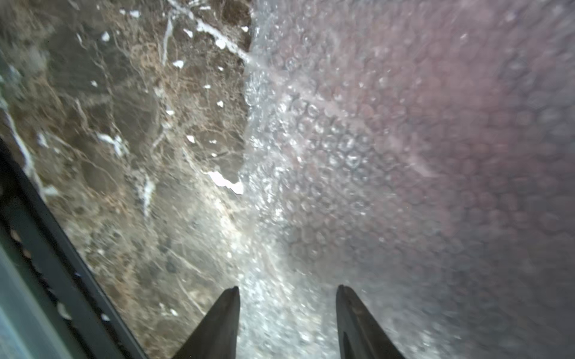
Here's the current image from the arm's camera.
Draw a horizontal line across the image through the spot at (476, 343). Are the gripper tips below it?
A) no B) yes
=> A) no
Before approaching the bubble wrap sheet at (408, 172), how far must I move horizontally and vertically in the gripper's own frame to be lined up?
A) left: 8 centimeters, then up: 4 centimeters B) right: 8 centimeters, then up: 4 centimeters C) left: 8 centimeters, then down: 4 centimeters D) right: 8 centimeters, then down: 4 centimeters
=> B) right: 8 centimeters, then up: 4 centimeters
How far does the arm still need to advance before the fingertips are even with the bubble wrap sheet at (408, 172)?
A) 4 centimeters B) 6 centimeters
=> B) 6 centimeters
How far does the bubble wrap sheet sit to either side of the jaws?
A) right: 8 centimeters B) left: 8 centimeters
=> A) right: 8 centimeters
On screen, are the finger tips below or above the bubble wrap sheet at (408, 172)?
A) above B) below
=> B) below
